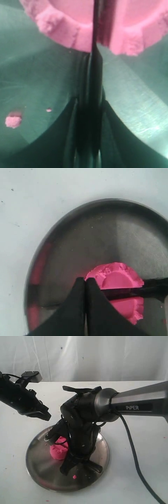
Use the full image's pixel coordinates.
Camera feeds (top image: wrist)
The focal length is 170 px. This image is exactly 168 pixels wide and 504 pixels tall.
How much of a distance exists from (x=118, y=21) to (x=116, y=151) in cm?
5.9

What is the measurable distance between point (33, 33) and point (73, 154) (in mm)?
75

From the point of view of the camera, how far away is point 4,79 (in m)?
0.105

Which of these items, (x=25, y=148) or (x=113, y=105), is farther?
(x=113, y=105)

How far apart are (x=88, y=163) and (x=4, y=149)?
0.060 meters

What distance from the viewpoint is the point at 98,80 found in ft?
0.336

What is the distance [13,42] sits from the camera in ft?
0.307

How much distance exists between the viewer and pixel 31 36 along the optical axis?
0.093m

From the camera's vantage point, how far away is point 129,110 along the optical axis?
0.121m

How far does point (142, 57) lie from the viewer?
105 mm

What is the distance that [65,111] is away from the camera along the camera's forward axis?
10.9cm

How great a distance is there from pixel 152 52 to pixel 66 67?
0.174 ft

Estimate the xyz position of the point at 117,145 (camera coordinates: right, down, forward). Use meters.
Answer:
(0.015, 0.028, 0.080)

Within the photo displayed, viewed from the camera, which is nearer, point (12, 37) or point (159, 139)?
point (12, 37)

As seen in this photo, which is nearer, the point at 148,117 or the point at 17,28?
the point at 17,28

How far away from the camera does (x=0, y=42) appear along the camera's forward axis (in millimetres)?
93

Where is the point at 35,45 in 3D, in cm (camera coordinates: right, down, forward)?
(-2.6, -2.1, 9.5)
